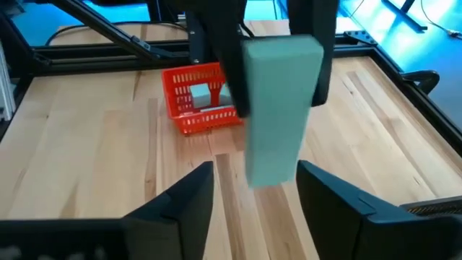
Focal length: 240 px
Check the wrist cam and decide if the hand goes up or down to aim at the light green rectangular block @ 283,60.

up

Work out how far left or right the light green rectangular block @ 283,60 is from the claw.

right: 0.8 cm

